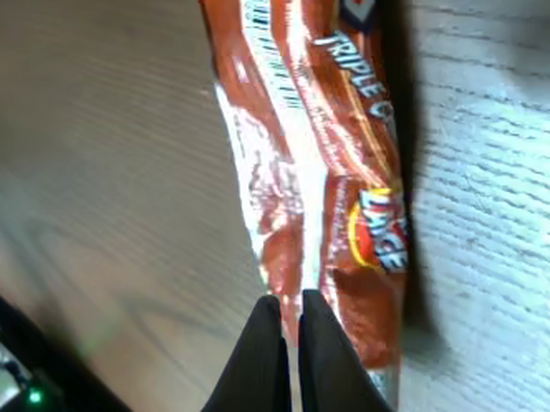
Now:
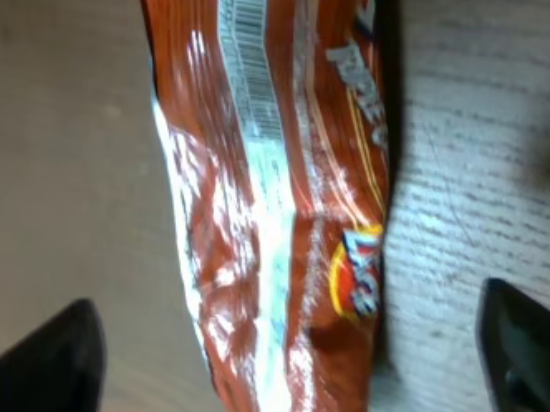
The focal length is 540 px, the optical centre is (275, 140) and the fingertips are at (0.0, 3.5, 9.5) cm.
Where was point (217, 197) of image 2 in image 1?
[269, 160]
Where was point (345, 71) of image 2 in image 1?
[337, 57]
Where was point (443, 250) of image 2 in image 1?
[460, 216]
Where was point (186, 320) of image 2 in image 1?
[254, 259]
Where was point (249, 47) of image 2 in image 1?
[264, 39]
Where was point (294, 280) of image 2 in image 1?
[324, 231]
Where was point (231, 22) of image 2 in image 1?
[250, 21]
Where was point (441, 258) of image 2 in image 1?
[460, 223]
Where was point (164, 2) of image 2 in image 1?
[215, 6]
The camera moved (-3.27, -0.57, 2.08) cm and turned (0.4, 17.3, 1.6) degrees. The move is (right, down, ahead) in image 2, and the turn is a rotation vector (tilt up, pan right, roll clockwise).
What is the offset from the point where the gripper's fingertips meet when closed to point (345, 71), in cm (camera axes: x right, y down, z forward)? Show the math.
Same point in image 1: (337, 57)
Lens distortion: small
Without the rotation = (337, 57) rotated by (-0.4, -17.3, -1.6) degrees = (170, 61)
Parallax in x = 170 - 345 = -175 px
Pixels from centre = 170 - 275 = -105 px
Depth = (focal length · move right - pixels from centre · move ahead) / parallax = (540 · (-3.27) - (-105) · 2.08) / (-175) = (-1765.8 - (-218.4)) / (-175) = -1547.4 / (-175) = 8.8 cm
Right of the camera = (x - centre x) · depth / focal length = (345 - 275) · 8.8 / 540 = 1.1 cm
Down from the camera = (y - centre y) · depth / focal length = (71 - 140) · 8.8 / 540 = -1.1 cm
From the fingertips = (right, down, depth) - fingertips = (1.1, -1.1, 8.8) - (0.0, 3.5, 9.5) = (1.1, -4.6, -0.7) cm
Between the fingers? no
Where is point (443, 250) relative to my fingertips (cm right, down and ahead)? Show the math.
Same point in image 1: (460, 216)
Lens distortion: small
Without the rotation = (460, 216) rotated by (-0.4, -17.3, -1.6) degrees = (292, 213)
Parallax in x = 292 - 443 = -151 px
Pixels from centre = 292 - 275 = 17 px
Depth = (focal length · move right - pixels from centre · move ahead) / parallax = (540 · (-3.27) - 17 · 2.08) / (-151) = (-1765.8 - 35.36) / (-151) = -1801.16 / (-151) = 11.9 cm
Right of the camera = (x - centre x) · depth / focal length = (443 - 275) · 11.9 / 540 = 3.7 cm
Down from the camera = (y - centre y) · depth / focal length = (250 - 140) · 11.9 / 540 = 2.4 cm
From the fingertips = (right, down, depth) - fingertips = (3.7, 2.4, 11.9) - (0.0, 3.5, 9.5) = (3.7, -1.1, 2.4) cm
Between the fingers? no
